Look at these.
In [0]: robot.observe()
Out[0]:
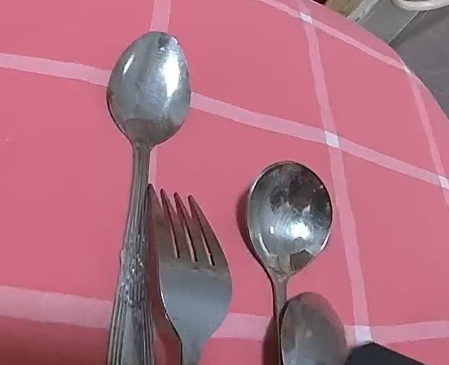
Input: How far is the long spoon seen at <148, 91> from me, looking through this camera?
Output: Roughly 165 mm from the viewpoint.
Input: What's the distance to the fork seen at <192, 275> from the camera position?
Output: I'd say 128 mm.
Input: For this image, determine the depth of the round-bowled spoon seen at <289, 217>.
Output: 164 mm or so.
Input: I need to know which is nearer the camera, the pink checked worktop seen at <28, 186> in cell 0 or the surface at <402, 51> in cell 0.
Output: The pink checked worktop seen at <28, 186> in cell 0 sits closer.
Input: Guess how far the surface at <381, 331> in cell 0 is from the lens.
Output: It's about 175 mm away.
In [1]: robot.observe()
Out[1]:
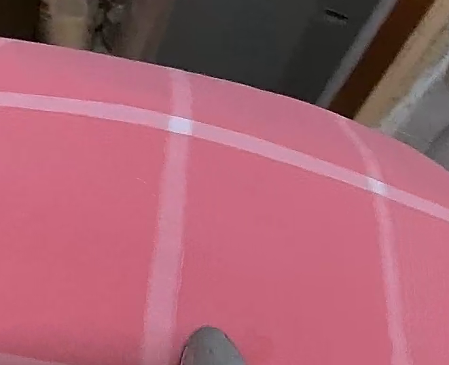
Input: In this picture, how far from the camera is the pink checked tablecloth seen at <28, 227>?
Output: Depth: 128 mm.
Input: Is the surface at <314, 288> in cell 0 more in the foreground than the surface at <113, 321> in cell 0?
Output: No
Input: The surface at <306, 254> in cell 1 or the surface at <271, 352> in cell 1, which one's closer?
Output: The surface at <271, 352> in cell 1, it seems.
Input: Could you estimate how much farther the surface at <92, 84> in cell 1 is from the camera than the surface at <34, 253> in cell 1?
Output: Roughly 54 mm.
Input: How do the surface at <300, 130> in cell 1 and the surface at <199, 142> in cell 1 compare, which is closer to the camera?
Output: It looks like the surface at <199, 142> in cell 1 is nearer.
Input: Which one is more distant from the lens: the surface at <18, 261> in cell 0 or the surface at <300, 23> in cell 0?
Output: The surface at <300, 23> in cell 0, I'd say.
